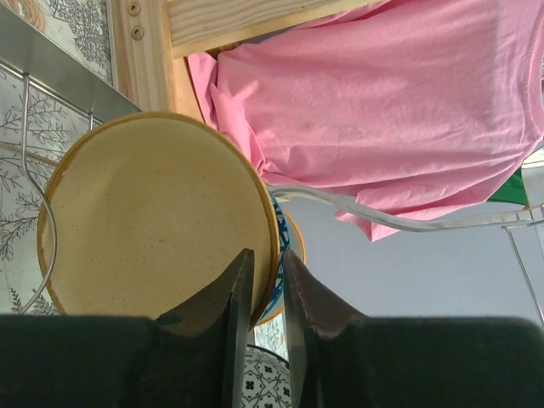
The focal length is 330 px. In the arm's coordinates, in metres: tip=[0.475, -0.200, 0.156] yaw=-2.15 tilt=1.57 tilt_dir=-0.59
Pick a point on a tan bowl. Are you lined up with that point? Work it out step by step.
Tan bowl: at (157, 201)
Spot straight below the gripper: (205, 257)
Error right in the picture ~ -0.018 m
Error up in the picture ~ 0.023 m
Picture right, in the arm's axes = (cos(yaw), sin(yaw)) = (cos(-2.15), sin(-2.15)) = (-0.547, -0.837)
Picture up, in the arm's axes = (-sin(yaw), cos(yaw)) = (0.837, -0.547)
Move = error right * picture right + error up * picture up = -0.018 * (-0.547, -0.837) + 0.023 * (0.837, -0.547) = (0.029, 0.002) m
Target = tip + move = (0.475, -0.200) + (0.029, 0.002) = (0.504, -0.198) m
Length of the move = sqrt(0.029**2 + 0.002**2) = 0.029 m
Lined up (within 0.02 m)? 0.029 >= 0.02, so no
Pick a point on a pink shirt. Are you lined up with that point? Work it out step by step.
Pink shirt: at (401, 105)
Spot straight below the gripper: (205, 257)
Error right in the picture ~ 0.197 m
Error up in the picture ~ 0.342 m
Picture right, in the arm's axes = (cos(yaw), sin(yaw)) = (cos(-2.15), sin(-2.15)) = (-0.547, -0.837)
Picture up, in the arm's axes = (-sin(yaw), cos(yaw)) = (0.837, -0.547)
Move = error right * picture right + error up * picture up = 0.197 * (-0.547, -0.837) + 0.342 * (0.837, -0.547) = (0.178, -0.352) m
Target = tip + move = (0.475, -0.200) + (0.178, -0.352) = (0.653, -0.552) m
Length of the move = sqrt(0.178**2 + (-0.352)**2) = 0.394 m
Lined up (within 0.02 m)? 0.394 >= 0.02, so no
